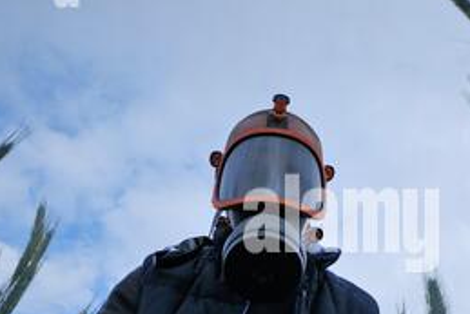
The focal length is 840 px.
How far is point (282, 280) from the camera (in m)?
1.324
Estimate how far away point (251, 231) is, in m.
1.255
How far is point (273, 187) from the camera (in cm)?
134.4
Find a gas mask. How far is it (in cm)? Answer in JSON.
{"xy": [269, 202], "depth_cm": 131.3}
